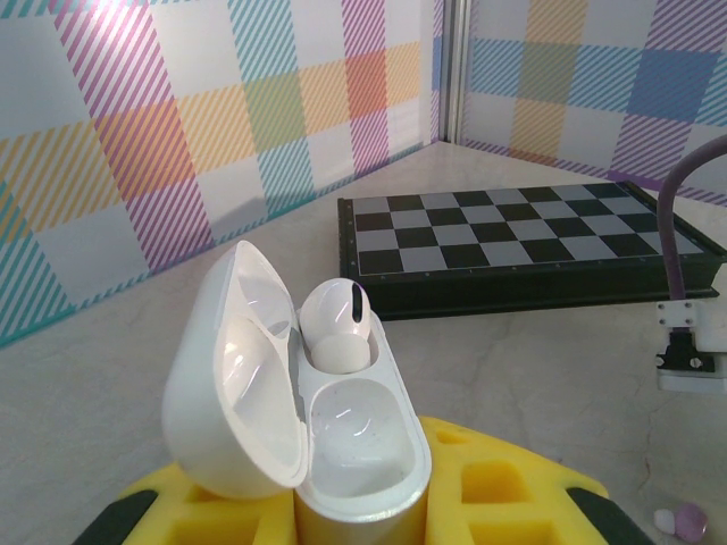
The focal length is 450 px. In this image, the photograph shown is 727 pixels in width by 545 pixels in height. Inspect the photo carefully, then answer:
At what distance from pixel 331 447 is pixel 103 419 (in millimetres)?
337

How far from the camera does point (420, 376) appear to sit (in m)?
0.358

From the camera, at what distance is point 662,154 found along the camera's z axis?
0.651 metres

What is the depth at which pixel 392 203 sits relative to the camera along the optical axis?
0.522 meters

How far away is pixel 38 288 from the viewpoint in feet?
1.460

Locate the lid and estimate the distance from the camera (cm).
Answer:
[233,376], 6.2 cm

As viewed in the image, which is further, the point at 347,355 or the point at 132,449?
the point at 132,449

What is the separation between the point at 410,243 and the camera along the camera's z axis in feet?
1.463

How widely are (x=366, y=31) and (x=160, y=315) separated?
0.490 m

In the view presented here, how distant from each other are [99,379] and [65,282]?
0.493 feet

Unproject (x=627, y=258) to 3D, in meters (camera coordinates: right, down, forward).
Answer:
(0.248, -0.014, 0.406)

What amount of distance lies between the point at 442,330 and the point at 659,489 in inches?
7.40

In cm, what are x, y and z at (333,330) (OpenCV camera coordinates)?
(-0.5, 1.1, 8.8)

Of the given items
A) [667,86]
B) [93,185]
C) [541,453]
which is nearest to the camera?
[541,453]

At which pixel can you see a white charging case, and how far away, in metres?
[364, 455], 0.070 metres

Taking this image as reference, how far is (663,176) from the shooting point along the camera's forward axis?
2.169ft

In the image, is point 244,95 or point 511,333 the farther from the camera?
point 244,95

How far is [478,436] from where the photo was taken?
76mm

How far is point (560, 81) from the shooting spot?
0.706 m
